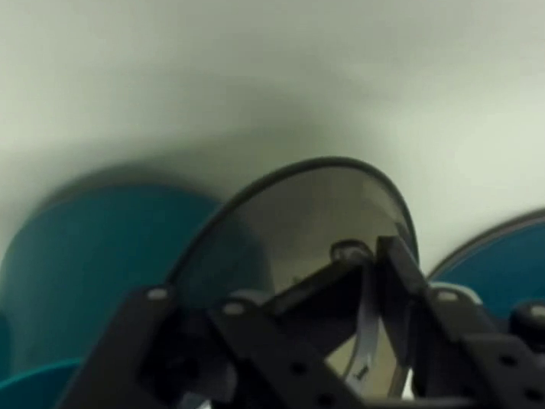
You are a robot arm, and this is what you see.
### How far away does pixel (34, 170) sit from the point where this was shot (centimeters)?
about 20.5cm

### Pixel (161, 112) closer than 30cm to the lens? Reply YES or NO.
YES

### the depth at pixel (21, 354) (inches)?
about 6.1in

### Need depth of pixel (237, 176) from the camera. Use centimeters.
about 22.1cm

